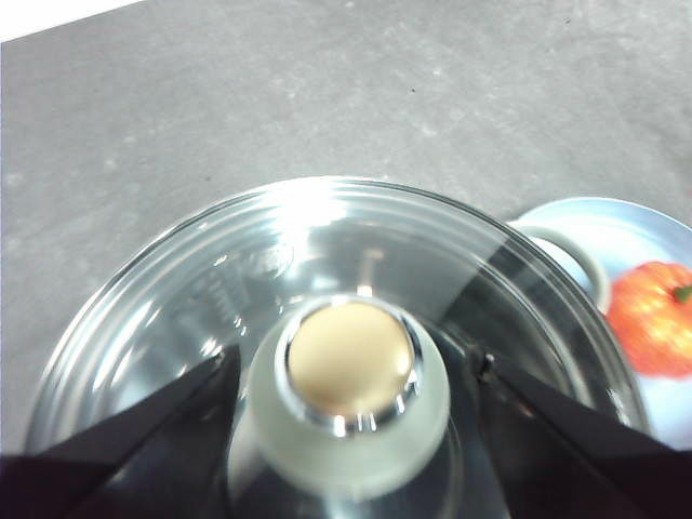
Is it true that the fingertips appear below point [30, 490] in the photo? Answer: No.
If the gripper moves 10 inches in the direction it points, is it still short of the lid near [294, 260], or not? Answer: No.
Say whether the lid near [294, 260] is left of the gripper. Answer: Yes.
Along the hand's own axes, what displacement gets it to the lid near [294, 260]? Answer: 1.3 inches left; 0.9 inches down; 5.5 inches forward.
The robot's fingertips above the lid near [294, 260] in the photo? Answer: No.
